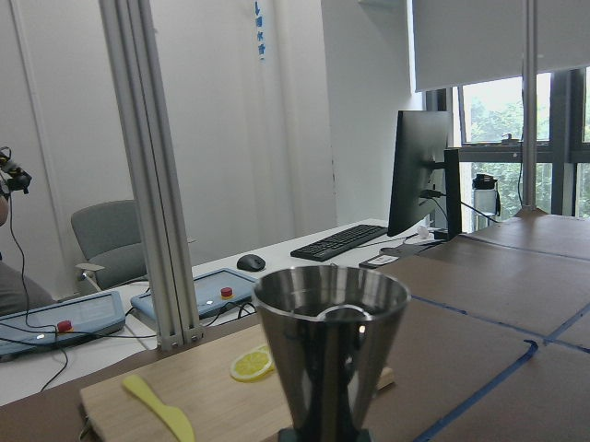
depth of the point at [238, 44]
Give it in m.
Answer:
2.821m
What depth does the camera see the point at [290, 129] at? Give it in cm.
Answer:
270.7cm
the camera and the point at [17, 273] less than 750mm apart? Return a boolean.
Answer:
false
